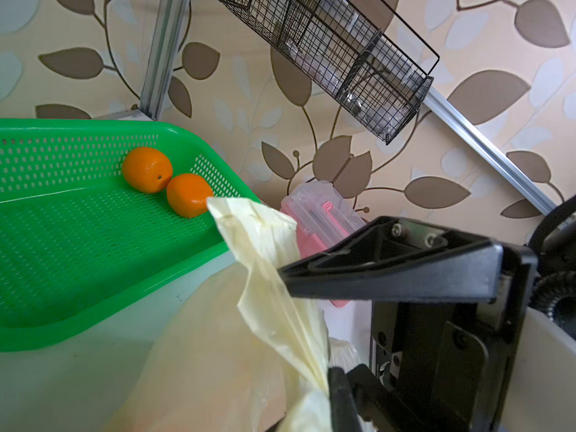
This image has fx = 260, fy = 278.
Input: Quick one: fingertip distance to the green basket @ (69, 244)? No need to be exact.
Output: around 440 millimeters
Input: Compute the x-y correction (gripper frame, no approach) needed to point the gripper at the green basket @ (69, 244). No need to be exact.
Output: 353 millimeters to the left; 86 millimeters down
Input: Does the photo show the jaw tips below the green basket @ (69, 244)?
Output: yes
